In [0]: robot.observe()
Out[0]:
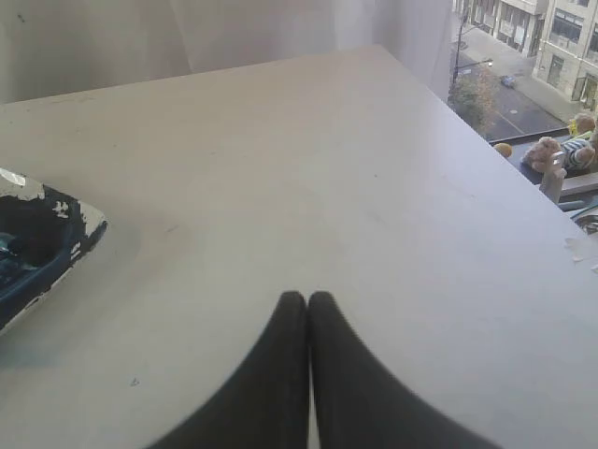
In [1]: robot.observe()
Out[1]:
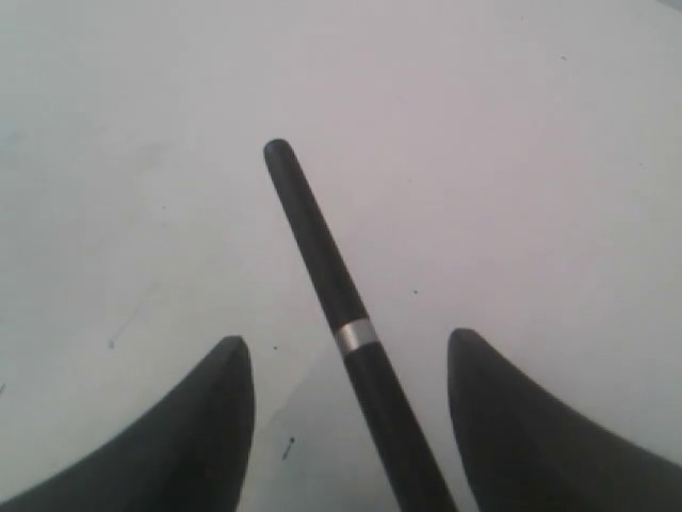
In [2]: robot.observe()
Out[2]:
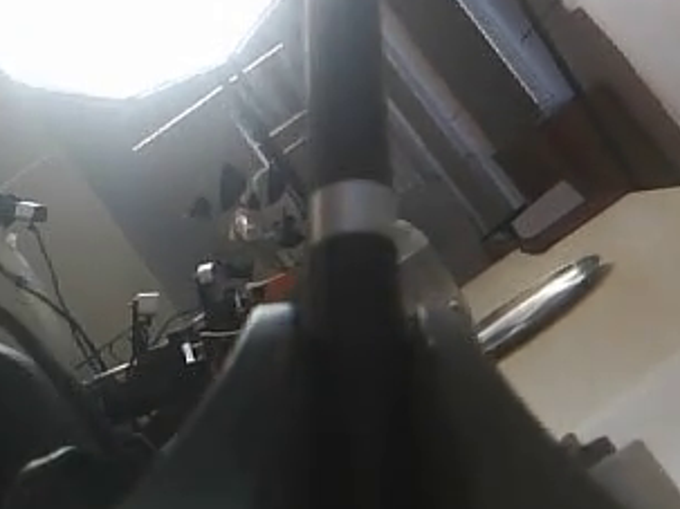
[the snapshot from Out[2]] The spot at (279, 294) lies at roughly 1834 mm from the camera.
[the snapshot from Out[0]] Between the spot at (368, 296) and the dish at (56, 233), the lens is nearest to the spot at (368, 296).
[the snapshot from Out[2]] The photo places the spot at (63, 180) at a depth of 2923 mm.
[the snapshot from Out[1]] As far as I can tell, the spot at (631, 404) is 147 mm from the camera.
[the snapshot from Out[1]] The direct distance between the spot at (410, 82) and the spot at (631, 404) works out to 138 mm.
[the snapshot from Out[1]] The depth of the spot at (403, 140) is 196 mm.
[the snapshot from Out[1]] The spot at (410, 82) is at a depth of 214 mm.
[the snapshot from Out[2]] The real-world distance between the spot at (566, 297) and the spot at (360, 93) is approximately 1262 mm.
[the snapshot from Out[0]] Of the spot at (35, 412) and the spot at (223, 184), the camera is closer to the spot at (35, 412).
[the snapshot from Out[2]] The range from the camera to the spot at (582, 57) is 2256 mm.
